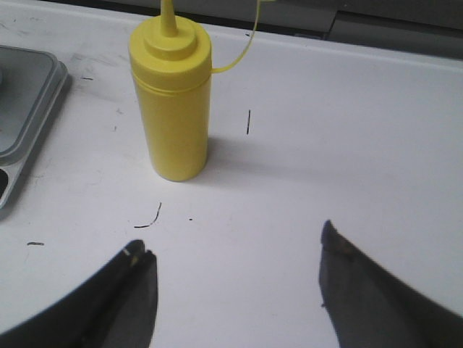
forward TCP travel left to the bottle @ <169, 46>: 6 inches.
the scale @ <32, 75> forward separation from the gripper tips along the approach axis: 12 inches.
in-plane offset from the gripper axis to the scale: Left: 9 inches, up: 1 inch.
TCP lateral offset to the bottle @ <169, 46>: Left: 2 inches.
